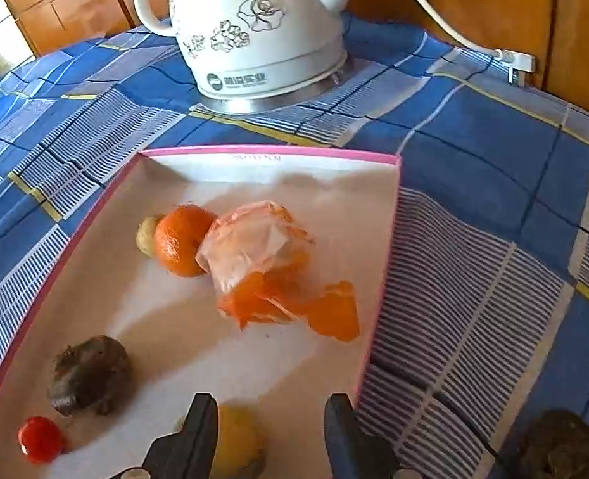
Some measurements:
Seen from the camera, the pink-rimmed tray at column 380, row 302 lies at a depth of 6 inches.
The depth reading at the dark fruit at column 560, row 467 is 4 inches.
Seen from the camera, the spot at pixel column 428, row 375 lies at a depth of 6 inches.
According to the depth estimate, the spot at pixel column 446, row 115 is 11 inches from the camera.
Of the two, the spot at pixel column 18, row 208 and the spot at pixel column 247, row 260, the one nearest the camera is the spot at pixel column 247, row 260.
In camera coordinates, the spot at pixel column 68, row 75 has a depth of 23 inches.
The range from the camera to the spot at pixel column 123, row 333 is 8 inches.
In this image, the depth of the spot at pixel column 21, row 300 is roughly 9 inches.
